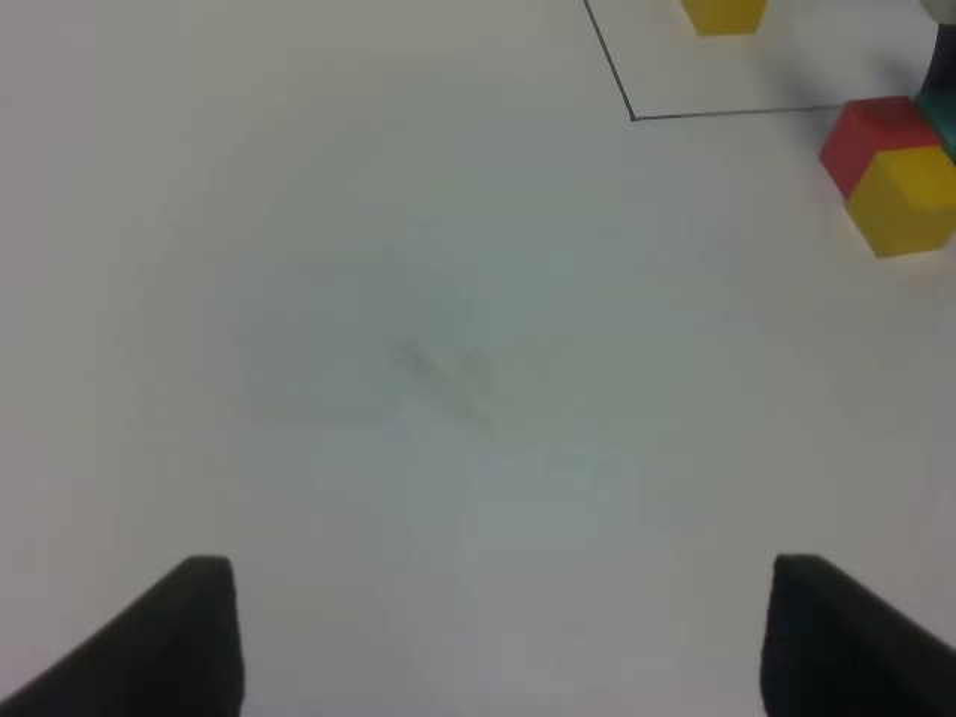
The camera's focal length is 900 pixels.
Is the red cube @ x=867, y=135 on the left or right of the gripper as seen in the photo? Hmm, right.
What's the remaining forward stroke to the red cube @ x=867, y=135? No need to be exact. Still 34 centimetres.
